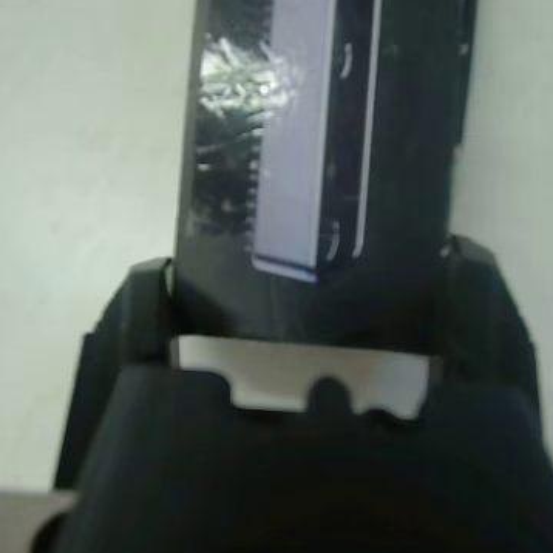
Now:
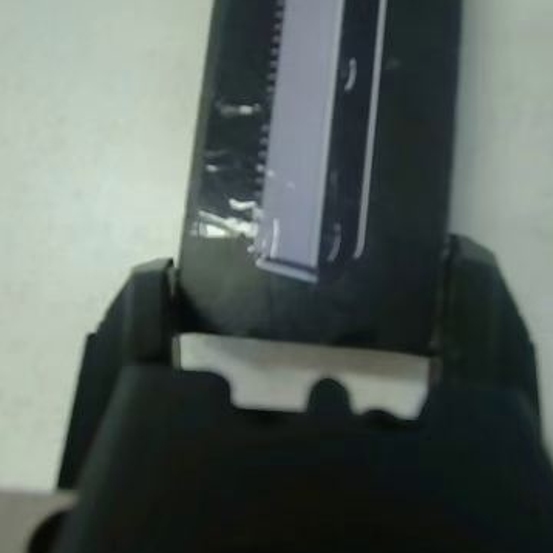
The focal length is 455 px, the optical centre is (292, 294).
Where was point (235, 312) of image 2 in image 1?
moved
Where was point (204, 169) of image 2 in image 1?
moved
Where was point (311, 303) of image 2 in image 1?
moved
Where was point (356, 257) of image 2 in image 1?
moved
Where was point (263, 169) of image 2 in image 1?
moved
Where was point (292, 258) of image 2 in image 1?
moved
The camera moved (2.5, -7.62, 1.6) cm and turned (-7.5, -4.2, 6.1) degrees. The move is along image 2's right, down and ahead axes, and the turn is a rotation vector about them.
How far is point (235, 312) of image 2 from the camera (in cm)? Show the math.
In image 1: it moved, so can't triangulate
Depth by eye ≈ 9.8 cm
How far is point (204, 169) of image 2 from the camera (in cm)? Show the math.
In image 1: it moved, so can't triangulate
Depth by eye ≈ 10.3 cm
